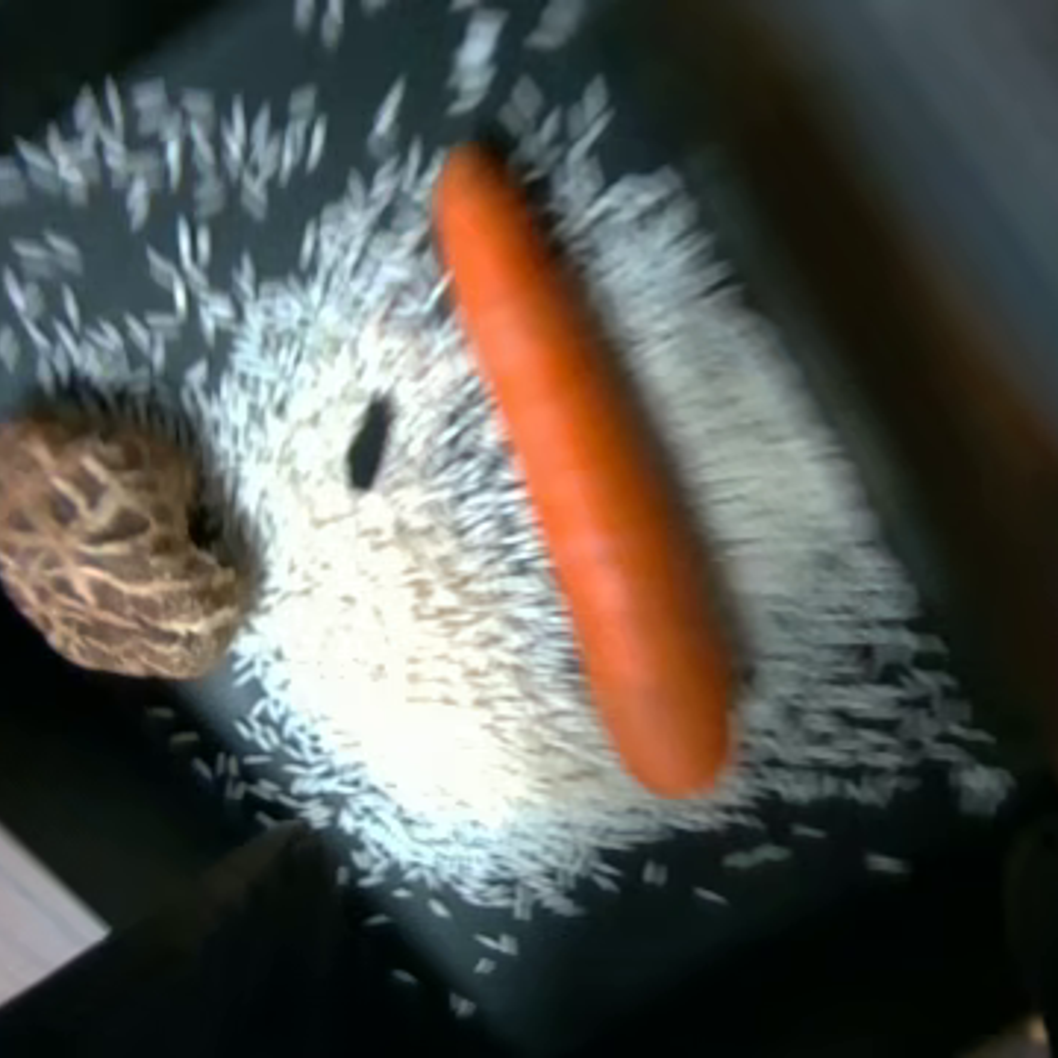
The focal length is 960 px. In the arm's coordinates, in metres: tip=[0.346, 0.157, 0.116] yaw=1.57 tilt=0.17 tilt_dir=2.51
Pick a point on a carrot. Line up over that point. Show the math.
Carrot: at (612, 518)
Spot straight below the gripper: (618, 529)
Offset right in the picture: about -0.001 m
Offset up in the picture: about 0.002 m
Picture right, in the arm's axes = (cos(yaw), sin(yaw)) = (cos(1.57), sin(1.57)) = (0.001, 1.000)
Picture up, in the arm's axes = (-sin(yaw), cos(yaw)) = (-1.000, 0.001)
Move = offset right * picture right + offset up * picture up = -0.001 * (0.001, 1.000) + 0.002 * (-1.000, 0.001) = (-0.002, -0.001) m
New position = tip + move = (0.346, 0.157) + (-0.002, -0.001) = (0.344, 0.156) m
Length of the move = sqrt((-0.002)^2 + (-0.001)^2) = 0.002 m
Lined up before moving (within 0.02 m)? 0.002 < 0.02, so yes
